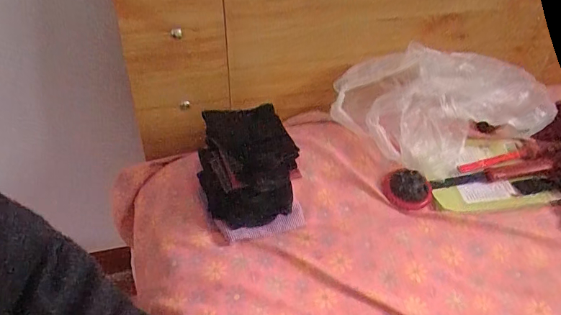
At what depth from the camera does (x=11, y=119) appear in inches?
24.11

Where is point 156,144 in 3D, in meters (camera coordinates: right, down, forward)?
(-0.204, -0.021, 0.671)

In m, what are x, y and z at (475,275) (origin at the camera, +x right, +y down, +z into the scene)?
(0.257, 0.157, 0.556)

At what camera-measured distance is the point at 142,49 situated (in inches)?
21.24

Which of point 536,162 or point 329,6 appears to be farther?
point 536,162

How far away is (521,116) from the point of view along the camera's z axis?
2.163 ft

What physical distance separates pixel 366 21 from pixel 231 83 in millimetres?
215

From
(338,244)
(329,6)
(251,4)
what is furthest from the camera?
(338,244)

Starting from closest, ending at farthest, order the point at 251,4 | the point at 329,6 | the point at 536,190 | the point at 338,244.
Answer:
the point at 251,4, the point at 329,6, the point at 338,244, the point at 536,190

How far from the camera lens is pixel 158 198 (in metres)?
0.64

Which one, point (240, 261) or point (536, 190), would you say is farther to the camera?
point (536, 190)

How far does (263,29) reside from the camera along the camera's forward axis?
0.52 meters

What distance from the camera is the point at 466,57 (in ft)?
1.98

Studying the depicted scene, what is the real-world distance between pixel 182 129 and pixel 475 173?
1.516ft

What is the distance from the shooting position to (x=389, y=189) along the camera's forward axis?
624 millimetres

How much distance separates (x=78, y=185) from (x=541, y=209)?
2.355ft

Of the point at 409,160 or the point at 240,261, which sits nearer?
the point at 240,261

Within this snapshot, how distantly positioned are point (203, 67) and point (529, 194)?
52.8 centimetres

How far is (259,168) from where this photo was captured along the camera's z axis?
0.54 metres

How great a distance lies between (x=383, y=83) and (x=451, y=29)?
13.6 centimetres

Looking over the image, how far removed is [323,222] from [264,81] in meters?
0.23

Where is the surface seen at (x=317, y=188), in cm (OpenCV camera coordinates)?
(5.5, 4.6, 62.1)

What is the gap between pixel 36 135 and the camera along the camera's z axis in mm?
639
